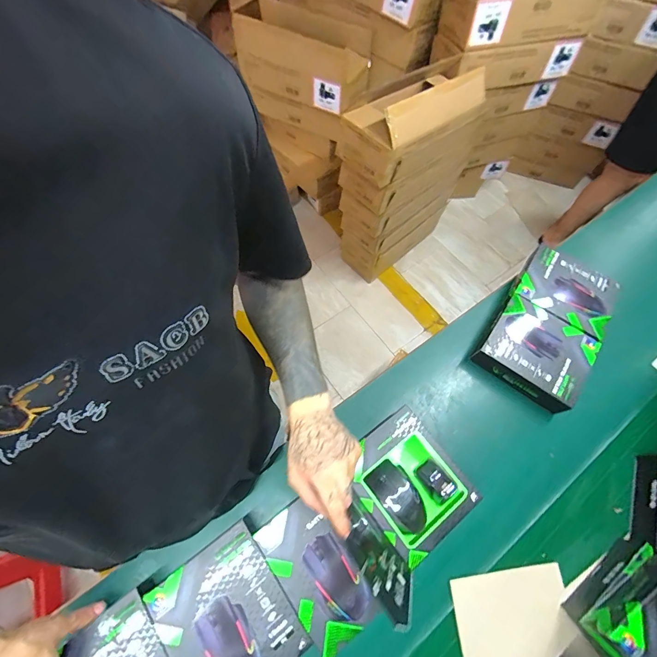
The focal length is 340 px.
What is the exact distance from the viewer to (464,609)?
0.603 m

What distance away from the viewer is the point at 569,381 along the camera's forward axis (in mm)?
618

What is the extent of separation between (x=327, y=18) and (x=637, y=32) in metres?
1.184

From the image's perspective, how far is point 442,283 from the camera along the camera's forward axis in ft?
5.232

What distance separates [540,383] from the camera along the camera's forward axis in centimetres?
60.9

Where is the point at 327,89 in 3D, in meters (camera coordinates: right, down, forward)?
(-0.002, -0.849, 1.212)

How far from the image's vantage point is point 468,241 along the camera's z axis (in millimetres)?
1679

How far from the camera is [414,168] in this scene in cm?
104.1

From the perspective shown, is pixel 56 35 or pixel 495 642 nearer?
pixel 56 35

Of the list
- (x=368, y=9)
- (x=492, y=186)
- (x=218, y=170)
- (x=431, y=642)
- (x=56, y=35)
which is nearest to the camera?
(x=56, y=35)

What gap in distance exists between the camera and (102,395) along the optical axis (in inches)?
8.42

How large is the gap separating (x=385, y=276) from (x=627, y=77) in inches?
48.51

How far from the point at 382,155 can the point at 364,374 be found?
0.821m

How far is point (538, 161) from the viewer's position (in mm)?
1775

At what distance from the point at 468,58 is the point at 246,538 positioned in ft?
4.651

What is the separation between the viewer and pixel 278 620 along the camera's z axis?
45.8 cm

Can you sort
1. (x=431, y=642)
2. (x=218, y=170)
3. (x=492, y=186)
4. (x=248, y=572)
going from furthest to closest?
(x=492, y=186), (x=431, y=642), (x=248, y=572), (x=218, y=170)

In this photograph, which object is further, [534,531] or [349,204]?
[349,204]

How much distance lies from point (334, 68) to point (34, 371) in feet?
4.402

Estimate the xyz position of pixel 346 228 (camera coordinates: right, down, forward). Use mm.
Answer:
(73, -401, 1361)

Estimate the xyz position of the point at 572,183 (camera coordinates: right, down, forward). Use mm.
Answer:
(1287, -763, 1798)

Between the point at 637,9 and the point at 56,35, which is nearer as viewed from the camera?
the point at 56,35

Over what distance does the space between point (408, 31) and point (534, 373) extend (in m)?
1.194
